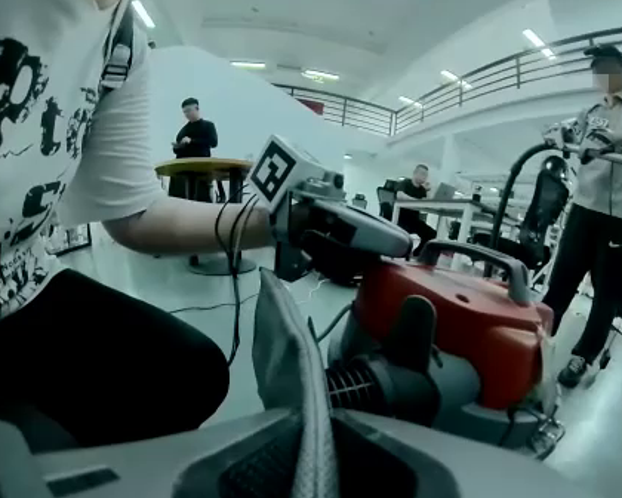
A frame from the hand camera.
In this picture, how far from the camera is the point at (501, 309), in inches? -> About 5.6 inches.
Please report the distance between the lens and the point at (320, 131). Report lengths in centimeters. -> About 436.6 centimeters.
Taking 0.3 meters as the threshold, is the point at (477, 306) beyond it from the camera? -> No.
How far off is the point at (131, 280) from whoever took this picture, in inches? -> About 51.7 inches.
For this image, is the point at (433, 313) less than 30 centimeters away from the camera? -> Yes.
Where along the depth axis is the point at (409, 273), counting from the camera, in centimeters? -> About 20.5 centimeters.
